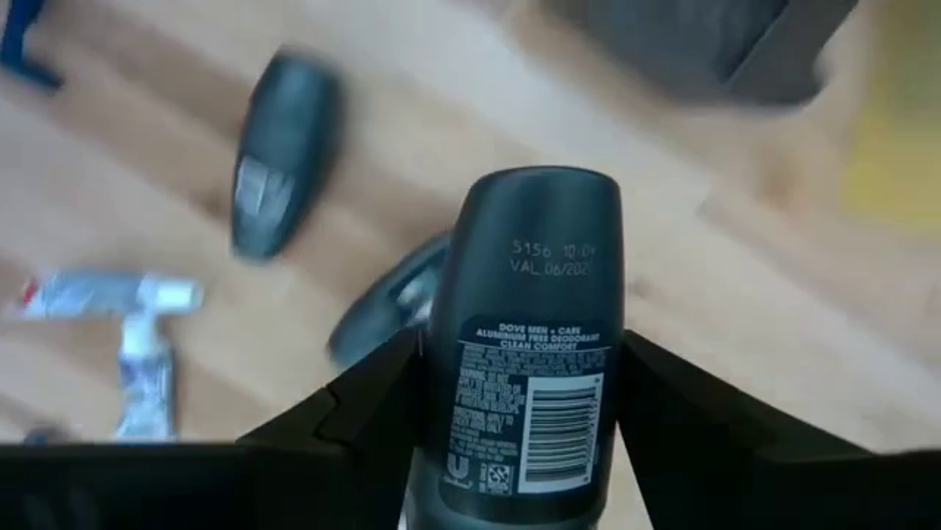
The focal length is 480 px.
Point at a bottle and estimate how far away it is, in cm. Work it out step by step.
Pixel: (510, 464)
Edge pixels: (426, 341), (617, 363)
Apparent span = √((617 − 426)² + (363 − 341)²) = 192 px
Real span ≈ 3.4 cm
Distance from the camera = focal length × real span ÷ apparent span = 480 × 3.4 ÷ 192 = 8.5 cm
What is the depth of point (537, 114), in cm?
26.2
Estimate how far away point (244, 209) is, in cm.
25.2
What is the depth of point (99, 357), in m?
0.30
